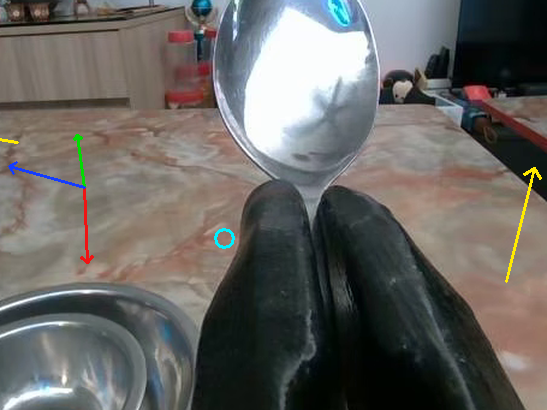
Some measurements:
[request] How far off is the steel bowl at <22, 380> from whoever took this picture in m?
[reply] 0.254
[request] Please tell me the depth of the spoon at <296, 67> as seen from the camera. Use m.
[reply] 0.118
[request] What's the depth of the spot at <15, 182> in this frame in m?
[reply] 0.583
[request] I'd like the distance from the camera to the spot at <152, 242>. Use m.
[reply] 0.434
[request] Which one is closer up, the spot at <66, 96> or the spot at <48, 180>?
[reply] spot at <48, 180>
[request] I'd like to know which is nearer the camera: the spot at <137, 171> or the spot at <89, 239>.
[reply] spot at <89, 239>
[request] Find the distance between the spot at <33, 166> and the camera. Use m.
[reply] 0.637
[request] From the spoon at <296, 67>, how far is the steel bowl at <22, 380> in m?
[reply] 0.229
